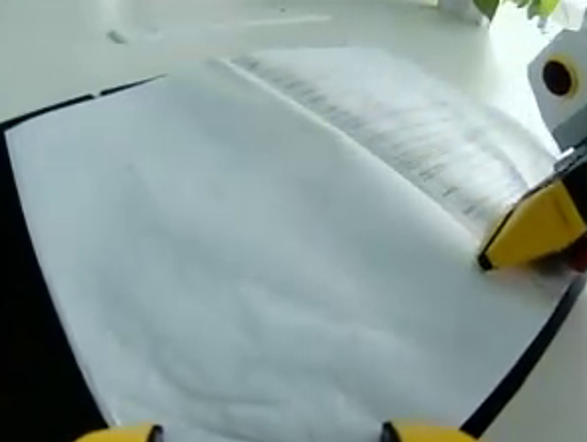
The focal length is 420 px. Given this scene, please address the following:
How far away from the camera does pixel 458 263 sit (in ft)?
0.61

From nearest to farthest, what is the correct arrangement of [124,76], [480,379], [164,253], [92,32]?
[480,379], [164,253], [124,76], [92,32]

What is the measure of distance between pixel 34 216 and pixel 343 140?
180 mm

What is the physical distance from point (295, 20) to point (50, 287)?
467 millimetres

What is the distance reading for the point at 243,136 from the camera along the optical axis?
24.7cm

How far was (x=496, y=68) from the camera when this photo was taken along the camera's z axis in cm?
49.7

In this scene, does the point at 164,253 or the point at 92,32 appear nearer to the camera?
the point at 164,253

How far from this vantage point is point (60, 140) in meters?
0.23

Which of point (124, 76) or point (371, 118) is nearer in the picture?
point (371, 118)

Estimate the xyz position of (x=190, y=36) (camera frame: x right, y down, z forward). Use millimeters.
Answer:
(-108, -198, 409)

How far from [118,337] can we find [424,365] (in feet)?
0.38

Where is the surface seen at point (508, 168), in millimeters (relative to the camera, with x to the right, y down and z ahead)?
(149, -37, 262)

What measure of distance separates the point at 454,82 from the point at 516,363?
339mm

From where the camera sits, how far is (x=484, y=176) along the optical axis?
0.812 feet

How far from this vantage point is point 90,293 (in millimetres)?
154

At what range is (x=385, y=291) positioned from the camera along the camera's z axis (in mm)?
171

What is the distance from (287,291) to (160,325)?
52mm

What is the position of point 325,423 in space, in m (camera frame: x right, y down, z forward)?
(0.011, 0.066, 0.127)

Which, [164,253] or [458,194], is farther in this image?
[458,194]

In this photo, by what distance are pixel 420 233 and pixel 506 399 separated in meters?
0.09

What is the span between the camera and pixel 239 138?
9.65 inches

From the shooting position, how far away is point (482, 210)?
22.0 centimetres

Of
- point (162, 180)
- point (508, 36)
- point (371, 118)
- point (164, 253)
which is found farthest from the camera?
point (508, 36)
